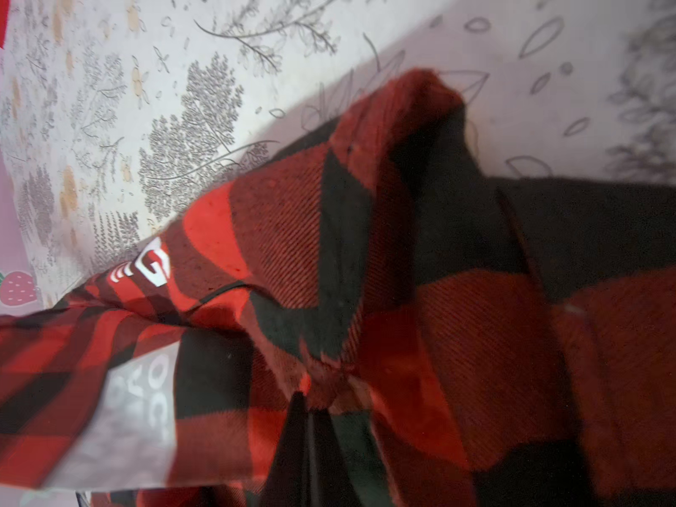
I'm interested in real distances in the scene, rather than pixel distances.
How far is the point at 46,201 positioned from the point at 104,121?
25.4 centimetres

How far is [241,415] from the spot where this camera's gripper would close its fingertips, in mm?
47

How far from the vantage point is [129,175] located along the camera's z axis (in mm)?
197

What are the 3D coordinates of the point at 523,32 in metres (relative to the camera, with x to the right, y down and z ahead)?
(0.044, -0.050, 0.072)

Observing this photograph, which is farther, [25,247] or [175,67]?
[25,247]

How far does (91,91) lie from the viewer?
0.693ft

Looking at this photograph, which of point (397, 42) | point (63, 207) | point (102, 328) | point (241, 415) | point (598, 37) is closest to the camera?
point (598, 37)

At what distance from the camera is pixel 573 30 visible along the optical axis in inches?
2.67

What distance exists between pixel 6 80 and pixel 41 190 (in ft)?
0.603

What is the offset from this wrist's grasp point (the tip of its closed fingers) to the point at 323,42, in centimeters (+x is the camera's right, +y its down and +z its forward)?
(0.6, -11.8, 0.4)

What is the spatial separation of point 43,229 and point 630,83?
1.958ft

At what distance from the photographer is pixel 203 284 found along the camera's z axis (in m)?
0.131

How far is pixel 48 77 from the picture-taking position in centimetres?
26.5

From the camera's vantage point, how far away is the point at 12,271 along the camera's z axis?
0.502 metres

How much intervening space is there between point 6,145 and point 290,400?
0.719 meters

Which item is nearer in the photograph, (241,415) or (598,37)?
(598,37)

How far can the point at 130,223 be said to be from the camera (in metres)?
0.209

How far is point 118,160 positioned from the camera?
20.4 cm

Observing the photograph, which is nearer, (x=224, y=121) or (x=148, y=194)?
(x=224, y=121)

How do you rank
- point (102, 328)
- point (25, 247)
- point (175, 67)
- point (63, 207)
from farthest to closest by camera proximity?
1. point (25, 247)
2. point (63, 207)
3. point (102, 328)
4. point (175, 67)

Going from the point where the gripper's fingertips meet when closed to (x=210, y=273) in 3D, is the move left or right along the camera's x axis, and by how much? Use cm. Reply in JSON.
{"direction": "left", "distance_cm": 4.8}

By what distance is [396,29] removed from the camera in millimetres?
86

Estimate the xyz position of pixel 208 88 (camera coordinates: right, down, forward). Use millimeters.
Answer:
(-65, -77, 135)

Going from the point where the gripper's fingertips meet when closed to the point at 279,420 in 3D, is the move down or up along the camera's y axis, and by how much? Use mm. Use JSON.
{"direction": "down", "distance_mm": 18}

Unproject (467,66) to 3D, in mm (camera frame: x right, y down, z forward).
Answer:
(34, -47, 79)

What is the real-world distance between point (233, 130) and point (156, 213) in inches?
3.85

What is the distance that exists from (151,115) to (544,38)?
7.74 inches
